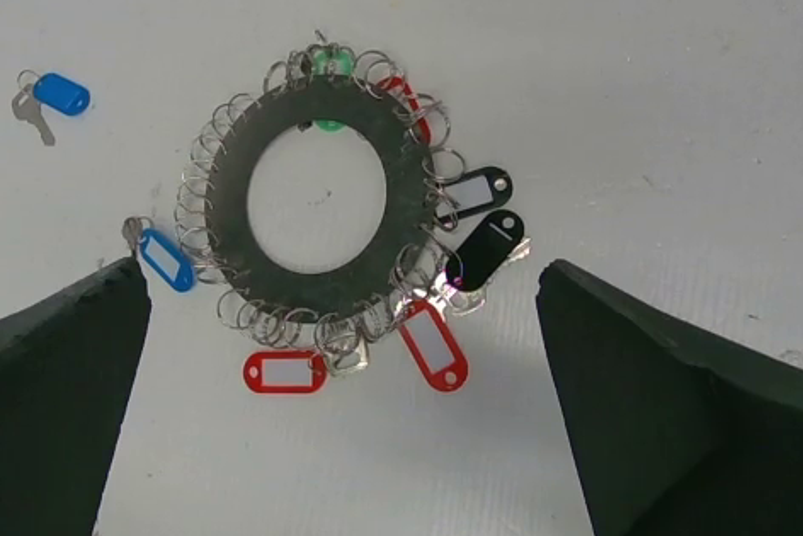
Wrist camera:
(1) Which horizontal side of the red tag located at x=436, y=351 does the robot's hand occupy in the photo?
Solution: left
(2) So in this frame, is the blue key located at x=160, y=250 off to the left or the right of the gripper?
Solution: left
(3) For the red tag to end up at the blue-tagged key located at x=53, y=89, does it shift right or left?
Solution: left
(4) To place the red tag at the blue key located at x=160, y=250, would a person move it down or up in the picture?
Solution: up
